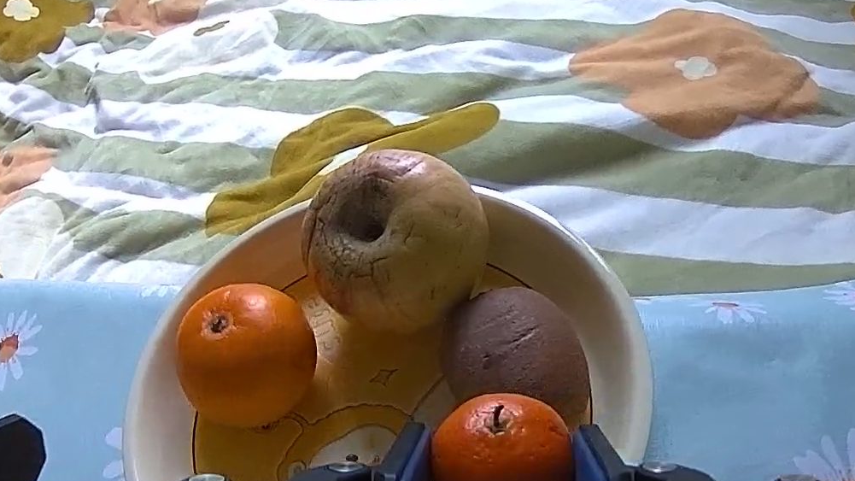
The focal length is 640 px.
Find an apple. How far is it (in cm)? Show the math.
Location: (396, 231)
Opposite edges: (321, 295), (467, 183)
Apparent size = sqrt((467 - 321)^2 + (295 - 183)^2) = 184 px
Physical size: about 6.8 cm
Distance from the camera = focal length * physical size / apparent size = 640 * 6.8 / 184 = 23.7 cm
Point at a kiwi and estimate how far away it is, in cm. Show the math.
Location: (506, 338)
Opposite edges: (443, 334), (587, 364)
Apparent size = sqrt((587 - 443)^2 + (364 - 334)^2) = 147 px
Physical size: about 5.1 cm
Distance from the camera = focal length * physical size / apparent size = 640 * 5.1 / 147 = 22.2 cm
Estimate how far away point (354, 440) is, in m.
0.234
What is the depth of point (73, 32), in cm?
89.9
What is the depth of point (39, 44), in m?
0.845
